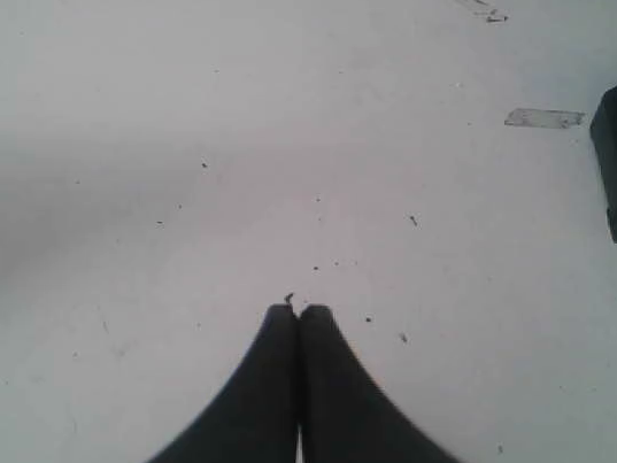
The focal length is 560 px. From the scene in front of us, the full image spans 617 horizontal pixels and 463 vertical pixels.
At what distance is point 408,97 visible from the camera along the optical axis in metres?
0.421

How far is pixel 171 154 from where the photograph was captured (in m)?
0.378

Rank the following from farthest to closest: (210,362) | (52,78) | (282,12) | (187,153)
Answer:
(282,12) → (52,78) → (187,153) → (210,362)

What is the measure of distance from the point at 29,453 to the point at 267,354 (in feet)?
0.663

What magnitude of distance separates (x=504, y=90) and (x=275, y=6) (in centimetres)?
22.2

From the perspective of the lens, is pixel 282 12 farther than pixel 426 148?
Yes

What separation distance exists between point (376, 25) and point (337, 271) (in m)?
0.268

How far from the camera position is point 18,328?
0.288m

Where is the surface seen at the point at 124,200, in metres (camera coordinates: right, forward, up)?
(-0.114, 0.349, 0.019)

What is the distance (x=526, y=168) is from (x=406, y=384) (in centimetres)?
17.8

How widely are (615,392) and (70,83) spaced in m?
0.411

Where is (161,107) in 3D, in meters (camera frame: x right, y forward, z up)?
(-0.110, 0.414, 0.092)

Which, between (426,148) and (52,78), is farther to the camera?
(52,78)

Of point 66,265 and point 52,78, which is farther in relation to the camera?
point 52,78

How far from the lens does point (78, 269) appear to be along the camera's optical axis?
31.4 centimetres

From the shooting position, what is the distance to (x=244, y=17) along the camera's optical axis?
49.7 cm

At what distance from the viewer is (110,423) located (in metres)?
0.253

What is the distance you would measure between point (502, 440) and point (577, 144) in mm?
220

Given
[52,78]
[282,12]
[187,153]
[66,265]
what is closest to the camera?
[66,265]

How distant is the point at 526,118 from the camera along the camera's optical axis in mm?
401

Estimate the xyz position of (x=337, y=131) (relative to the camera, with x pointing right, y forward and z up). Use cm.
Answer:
(2.0, 39.3, 7.0)

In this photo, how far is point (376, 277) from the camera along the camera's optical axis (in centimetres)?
30.9

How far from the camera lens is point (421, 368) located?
0.890 ft
